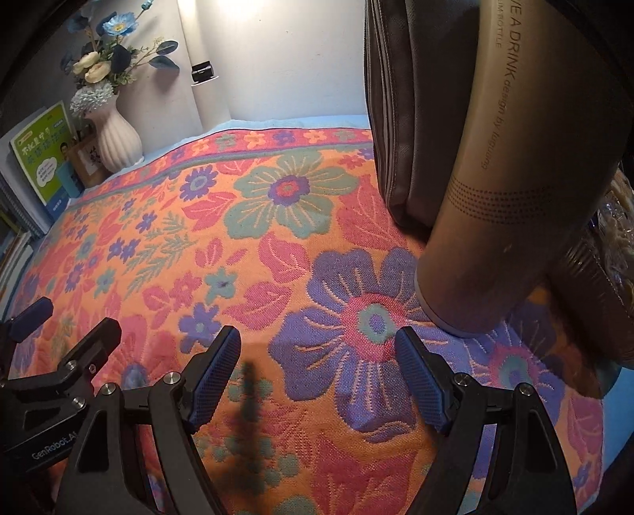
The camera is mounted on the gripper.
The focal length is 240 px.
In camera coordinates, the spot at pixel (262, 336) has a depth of thirteen centimetres.
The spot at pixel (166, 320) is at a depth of fourteen centimetres.
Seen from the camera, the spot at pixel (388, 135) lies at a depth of thirteen centimetres.
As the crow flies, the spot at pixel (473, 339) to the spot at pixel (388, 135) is thirteen centimetres.
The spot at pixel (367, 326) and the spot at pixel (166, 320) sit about thirteen centimetres from each other.
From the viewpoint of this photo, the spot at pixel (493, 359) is ten centimetres away.
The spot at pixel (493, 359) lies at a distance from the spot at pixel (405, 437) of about seven centimetres.
